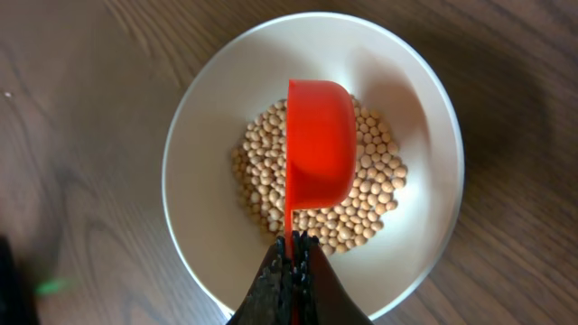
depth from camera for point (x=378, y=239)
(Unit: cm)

about 18.2 cm

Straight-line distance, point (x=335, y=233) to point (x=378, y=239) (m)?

about 0.028 m

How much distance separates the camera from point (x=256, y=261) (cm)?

about 19.8 cm

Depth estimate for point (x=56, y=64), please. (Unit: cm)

about 45.2 cm

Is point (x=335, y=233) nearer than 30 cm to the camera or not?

yes

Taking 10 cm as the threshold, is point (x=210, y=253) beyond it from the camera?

yes

